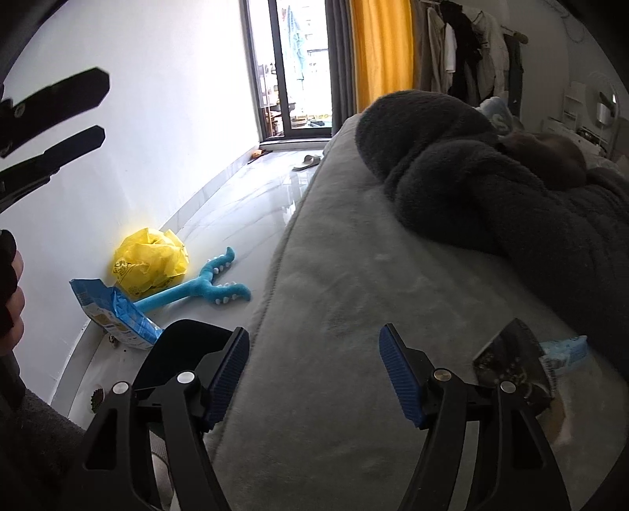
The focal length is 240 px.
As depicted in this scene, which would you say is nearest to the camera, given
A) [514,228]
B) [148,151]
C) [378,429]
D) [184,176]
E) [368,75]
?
[378,429]

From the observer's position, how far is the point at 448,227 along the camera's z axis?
0.813ft

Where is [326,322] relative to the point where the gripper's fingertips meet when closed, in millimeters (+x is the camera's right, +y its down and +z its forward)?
(9, 9, 60)

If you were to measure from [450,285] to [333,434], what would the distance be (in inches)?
6.87

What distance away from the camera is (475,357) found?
15.2 centimetres

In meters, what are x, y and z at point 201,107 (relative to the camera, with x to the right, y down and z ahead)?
(-0.710, -0.993, 1.159)

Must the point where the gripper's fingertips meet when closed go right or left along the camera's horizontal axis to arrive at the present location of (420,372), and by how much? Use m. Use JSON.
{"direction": "right", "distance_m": 0.039}

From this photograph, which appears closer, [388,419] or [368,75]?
[388,419]

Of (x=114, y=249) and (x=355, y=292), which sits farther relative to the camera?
(x=114, y=249)

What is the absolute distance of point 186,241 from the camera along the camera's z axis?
108.7 centimetres

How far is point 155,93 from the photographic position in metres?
0.771

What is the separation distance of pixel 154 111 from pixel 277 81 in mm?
1320

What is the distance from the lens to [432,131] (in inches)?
9.50

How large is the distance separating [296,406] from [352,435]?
0.136ft

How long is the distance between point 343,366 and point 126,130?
1.200m

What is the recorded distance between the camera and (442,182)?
0.214 meters

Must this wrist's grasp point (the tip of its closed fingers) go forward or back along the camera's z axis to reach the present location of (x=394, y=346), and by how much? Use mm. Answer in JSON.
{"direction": "back", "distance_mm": 33}

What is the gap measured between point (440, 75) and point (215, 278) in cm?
175.7

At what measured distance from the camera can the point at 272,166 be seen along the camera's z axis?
1.708 metres

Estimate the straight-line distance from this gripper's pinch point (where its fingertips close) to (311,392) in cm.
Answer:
5.1

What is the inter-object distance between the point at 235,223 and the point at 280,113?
56.67 inches

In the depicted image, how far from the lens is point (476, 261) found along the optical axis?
24.1 centimetres

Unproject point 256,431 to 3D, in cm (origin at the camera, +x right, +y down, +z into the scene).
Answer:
(-3.8, 10.8, 12.7)

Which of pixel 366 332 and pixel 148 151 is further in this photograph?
pixel 148 151

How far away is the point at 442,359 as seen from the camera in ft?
0.507

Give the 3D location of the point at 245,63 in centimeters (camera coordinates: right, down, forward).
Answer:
(-59.7, -174.7, 148.5)

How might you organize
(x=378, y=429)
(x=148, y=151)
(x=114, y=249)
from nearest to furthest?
(x=378, y=429)
(x=114, y=249)
(x=148, y=151)
